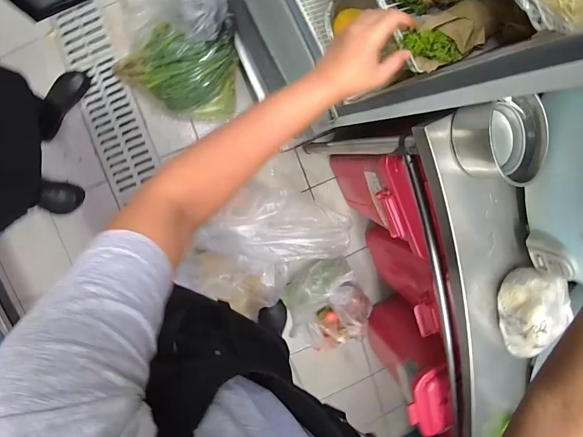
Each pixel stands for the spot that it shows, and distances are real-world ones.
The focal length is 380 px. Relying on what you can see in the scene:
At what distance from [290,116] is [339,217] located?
2.803ft

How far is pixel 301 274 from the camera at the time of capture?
51.79 inches

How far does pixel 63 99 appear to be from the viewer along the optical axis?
104.5cm

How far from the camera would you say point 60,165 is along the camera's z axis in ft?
3.662

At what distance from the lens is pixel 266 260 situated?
1.153m

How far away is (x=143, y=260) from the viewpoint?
0.256 metres

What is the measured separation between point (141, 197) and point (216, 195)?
0.070 meters

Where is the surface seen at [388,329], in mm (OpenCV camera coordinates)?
(353, 399, 1279)

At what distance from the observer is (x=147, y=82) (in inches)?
39.08

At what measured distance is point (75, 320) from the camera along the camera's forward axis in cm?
18.2

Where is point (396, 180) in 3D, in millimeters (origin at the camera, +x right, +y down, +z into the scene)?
(238, -81, 827)

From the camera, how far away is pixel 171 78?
3.142 feet

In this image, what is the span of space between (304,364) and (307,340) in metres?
0.228

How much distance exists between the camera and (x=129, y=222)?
299 millimetres

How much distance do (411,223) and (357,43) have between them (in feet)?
1.778

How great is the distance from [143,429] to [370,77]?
14.86 inches

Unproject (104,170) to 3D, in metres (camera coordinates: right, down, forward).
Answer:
(-0.640, -0.155, 1.169)
